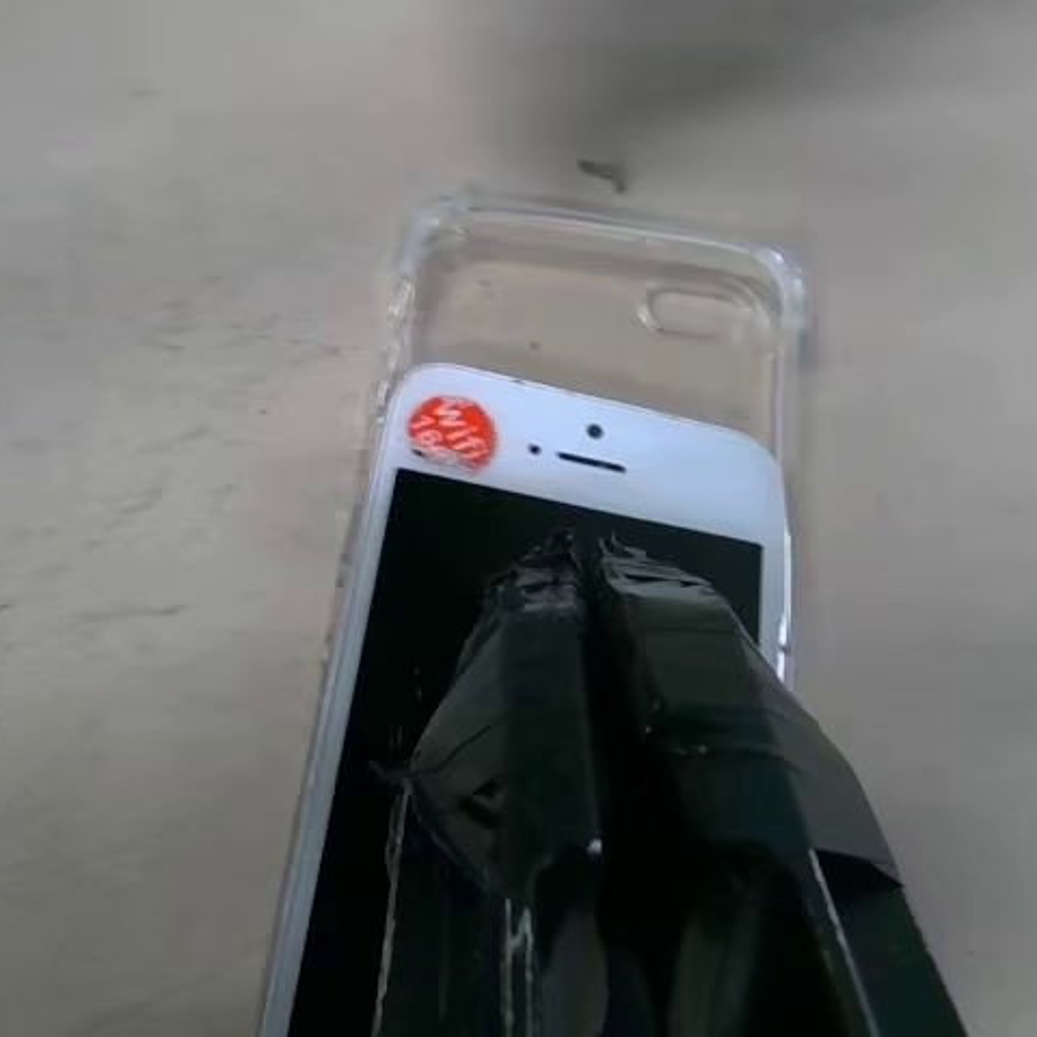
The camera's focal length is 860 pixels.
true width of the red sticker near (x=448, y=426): 1.1 cm.
